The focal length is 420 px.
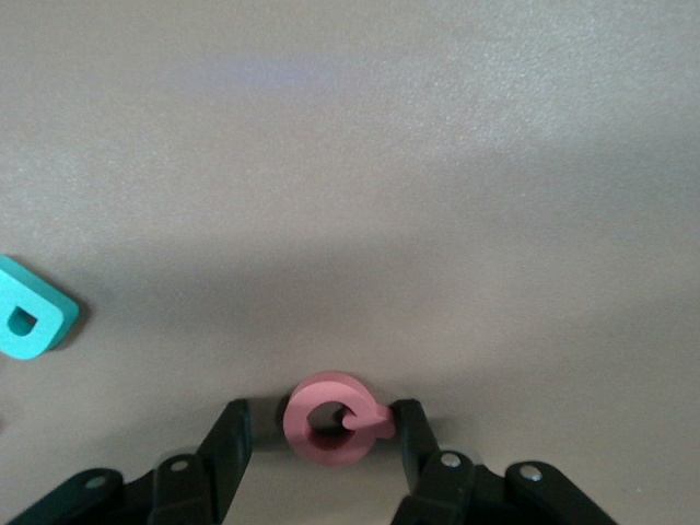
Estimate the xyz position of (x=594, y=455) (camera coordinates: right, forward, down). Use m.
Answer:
(0.089, 0.153, 0.070)

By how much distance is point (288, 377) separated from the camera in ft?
0.493

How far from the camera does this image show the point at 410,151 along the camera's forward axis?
13.6 cm

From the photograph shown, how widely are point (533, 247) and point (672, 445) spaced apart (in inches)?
3.59

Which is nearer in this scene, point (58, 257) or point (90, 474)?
point (90, 474)

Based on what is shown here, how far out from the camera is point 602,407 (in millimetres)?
150

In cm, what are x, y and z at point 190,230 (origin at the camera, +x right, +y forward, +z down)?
(-5.4, 14.2, -1.1)

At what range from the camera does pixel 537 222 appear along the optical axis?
5.47 inches

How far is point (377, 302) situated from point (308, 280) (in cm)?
2.5

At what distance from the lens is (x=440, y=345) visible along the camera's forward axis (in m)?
0.147

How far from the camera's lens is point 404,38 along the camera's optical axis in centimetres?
13.0

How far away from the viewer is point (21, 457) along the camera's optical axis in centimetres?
15.8

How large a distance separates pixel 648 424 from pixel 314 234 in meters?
0.137

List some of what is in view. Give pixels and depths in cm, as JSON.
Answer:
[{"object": "red round uppercase letter", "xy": [334, 421], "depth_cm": 15.3}]

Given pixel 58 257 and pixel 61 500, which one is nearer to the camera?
pixel 61 500

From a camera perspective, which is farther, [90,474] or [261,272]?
[261,272]

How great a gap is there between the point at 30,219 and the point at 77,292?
2.9 centimetres

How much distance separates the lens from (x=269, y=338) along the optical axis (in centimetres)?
14.8
